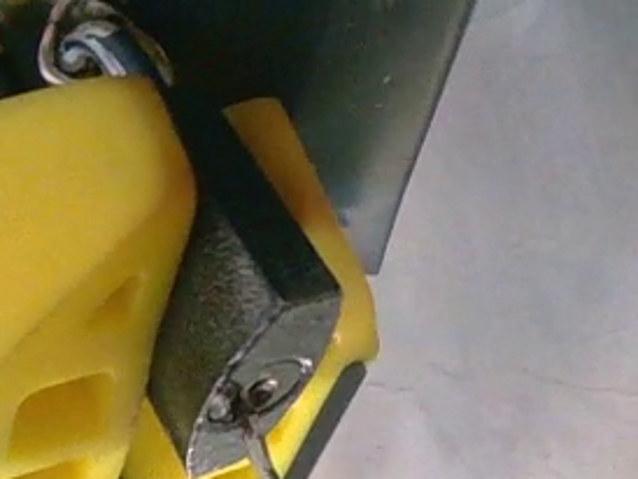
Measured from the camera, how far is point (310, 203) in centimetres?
9.3

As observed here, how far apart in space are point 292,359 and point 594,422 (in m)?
0.137

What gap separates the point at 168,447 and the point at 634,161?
0.127 meters

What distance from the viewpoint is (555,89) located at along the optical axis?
210 millimetres

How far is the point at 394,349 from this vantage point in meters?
0.291

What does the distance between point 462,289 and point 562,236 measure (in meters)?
0.047

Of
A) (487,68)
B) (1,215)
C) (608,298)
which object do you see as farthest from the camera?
(487,68)

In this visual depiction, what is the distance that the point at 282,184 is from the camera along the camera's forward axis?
0.304 feet

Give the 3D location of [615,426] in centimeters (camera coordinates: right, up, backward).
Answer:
(6.5, -4.1, -19.7)

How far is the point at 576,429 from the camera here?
0.210 metres

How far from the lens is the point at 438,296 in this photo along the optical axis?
0.264 metres

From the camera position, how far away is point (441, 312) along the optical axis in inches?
10.35

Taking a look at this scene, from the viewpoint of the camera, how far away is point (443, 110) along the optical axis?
255 mm

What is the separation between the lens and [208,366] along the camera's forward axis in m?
0.084

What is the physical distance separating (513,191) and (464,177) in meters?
0.023

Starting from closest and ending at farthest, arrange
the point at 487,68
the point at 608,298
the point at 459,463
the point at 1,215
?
the point at 1,215 → the point at 608,298 → the point at 487,68 → the point at 459,463

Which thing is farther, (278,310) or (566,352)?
(566,352)

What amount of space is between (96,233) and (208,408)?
0.020 metres

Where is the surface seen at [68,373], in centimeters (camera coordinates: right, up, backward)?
(-2.2, -1.2, -8.0)

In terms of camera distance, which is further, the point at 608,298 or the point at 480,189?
the point at 480,189

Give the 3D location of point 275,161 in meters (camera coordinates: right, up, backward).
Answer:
(-0.004, 0.008, -0.094)
